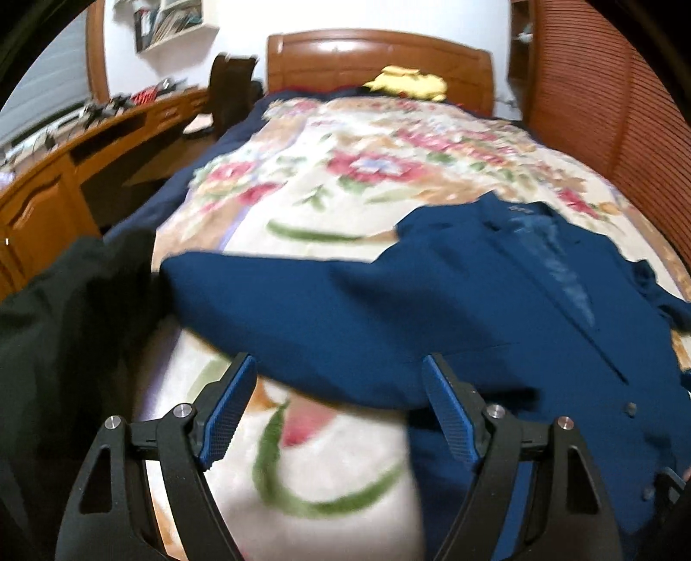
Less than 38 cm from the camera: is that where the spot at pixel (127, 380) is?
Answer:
yep
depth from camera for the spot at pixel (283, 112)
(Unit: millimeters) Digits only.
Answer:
1000
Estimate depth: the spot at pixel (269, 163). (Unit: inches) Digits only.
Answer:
20.5
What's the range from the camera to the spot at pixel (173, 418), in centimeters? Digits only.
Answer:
6.4
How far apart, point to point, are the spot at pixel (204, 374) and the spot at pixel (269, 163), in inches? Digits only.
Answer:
18.9
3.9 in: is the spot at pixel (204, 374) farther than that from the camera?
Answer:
yep
